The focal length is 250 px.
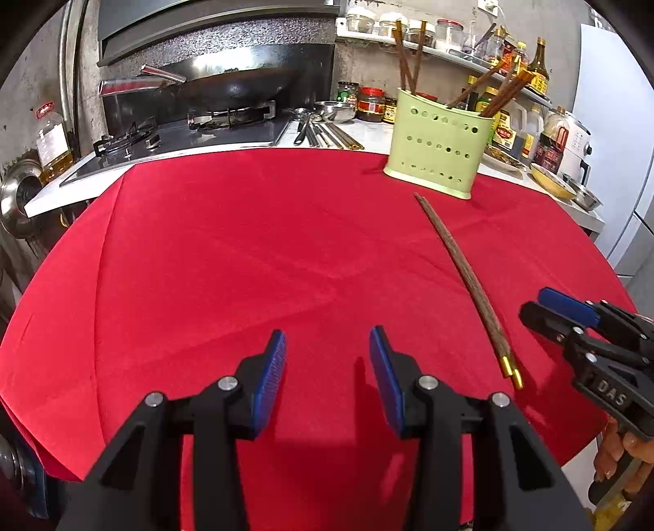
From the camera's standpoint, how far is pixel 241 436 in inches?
2.45

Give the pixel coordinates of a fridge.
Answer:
(613, 122)

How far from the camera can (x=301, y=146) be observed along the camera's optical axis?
0.431m

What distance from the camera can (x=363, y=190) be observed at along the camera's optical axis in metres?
0.305

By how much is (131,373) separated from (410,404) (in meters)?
0.170

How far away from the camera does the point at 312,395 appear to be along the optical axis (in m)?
0.133

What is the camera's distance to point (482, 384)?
0.137 m

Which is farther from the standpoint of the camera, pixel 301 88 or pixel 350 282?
pixel 301 88

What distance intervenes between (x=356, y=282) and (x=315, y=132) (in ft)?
1.508

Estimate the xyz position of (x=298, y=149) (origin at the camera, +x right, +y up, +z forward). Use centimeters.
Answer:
(-5.0, 22.3, 40.5)

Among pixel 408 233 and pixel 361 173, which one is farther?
pixel 361 173

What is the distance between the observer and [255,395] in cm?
7.4

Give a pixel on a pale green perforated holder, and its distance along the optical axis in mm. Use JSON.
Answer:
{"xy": [440, 148], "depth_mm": 293}

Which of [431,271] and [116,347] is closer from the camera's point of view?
[116,347]

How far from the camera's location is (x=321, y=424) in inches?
4.75

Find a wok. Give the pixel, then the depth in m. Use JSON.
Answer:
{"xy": [229, 88], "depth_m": 0.393}

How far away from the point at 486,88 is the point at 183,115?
1089mm

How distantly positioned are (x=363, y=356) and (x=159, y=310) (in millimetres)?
154

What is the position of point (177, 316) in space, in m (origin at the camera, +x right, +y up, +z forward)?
(-0.109, -0.030, 0.160)

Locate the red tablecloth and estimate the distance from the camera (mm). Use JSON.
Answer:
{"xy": [245, 253], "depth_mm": 210}

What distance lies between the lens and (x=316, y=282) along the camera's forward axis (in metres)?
0.193
